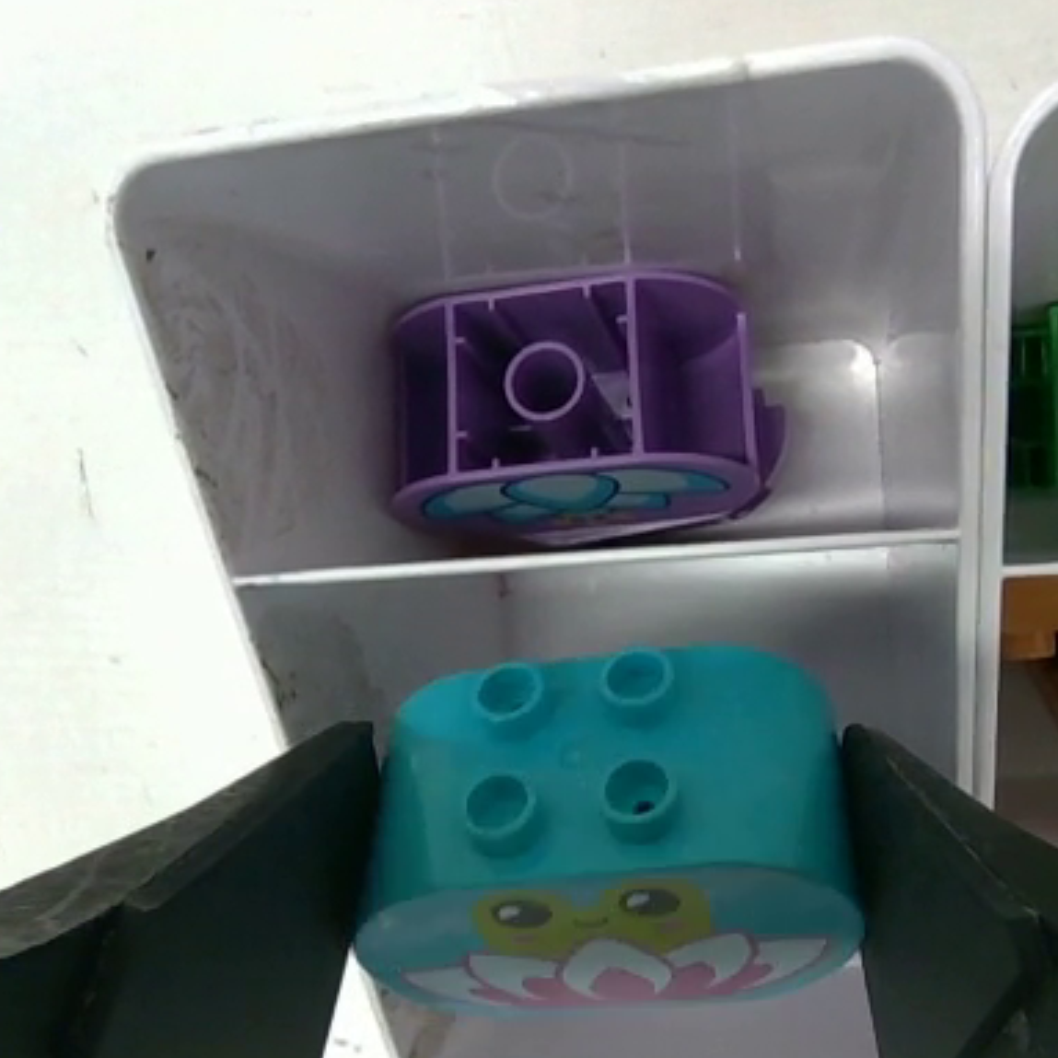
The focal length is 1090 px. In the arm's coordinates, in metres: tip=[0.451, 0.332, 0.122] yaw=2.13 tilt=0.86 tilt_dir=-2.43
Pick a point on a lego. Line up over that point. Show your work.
Lego: at (611, 832)
Going straight down, the gripper lands at: (603, 755)
Offset right in the picture ≈ 0.009 m
Offset up in the picture ≈ -0.003 m
Picture right, in the arm's axes = (cos(yaw), sin(yaw)) = (cos(2.13), sin(2.13)) = (-0.531, 0.848)
Picture up, in the arm's axes = (-sin(yaw), cos(yaw)) = (-0.848, -0.531)
Move = offset right × picture right + offset up × picture up = 0.009 × (-0.531, 0.848) + (-0.003) × (-0.848, -0.531) = (-0.002, 0.009) m
Goal = tip + move = (0.451, 0.332) + (-0.002, 0.009) = (0.449, 0.341) m
Length of the move = √((-0.002)² + 0.009²) = 0.009 m
Already lined up (within 0.02 m)? 0.009 < 0.02, so yes
